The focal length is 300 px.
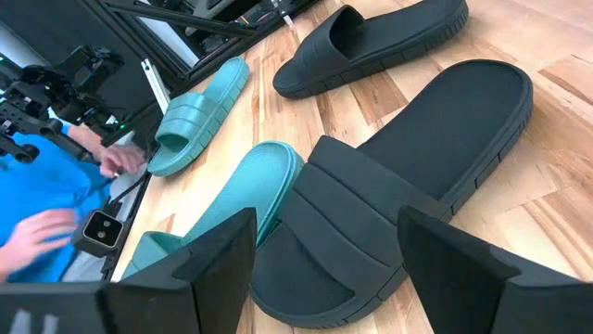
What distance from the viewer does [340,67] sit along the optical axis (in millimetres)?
344

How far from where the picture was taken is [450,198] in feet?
0.590

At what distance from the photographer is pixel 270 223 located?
249 millimetres

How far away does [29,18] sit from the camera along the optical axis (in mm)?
673

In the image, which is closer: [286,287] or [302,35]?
[286,287]

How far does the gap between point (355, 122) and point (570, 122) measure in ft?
0.554

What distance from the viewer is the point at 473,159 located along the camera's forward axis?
0.604 ft

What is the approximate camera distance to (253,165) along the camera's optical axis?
0.298m

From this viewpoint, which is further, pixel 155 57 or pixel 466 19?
pixel 155 57

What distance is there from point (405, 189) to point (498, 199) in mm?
74

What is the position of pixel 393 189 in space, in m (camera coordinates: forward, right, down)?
(0.164, 0.050, 0.013)

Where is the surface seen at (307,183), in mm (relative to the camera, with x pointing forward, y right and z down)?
(205, 3, 11)

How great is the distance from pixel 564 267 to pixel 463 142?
3.33 inches

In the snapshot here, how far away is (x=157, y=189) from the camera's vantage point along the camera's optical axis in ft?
1.525

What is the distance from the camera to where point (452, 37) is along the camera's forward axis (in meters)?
0.310

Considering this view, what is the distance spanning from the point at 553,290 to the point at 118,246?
0.466 meters

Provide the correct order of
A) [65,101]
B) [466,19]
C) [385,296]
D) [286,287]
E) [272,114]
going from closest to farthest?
[385,296] → [286,287] → [466,19] → [272,114] → [65,101]
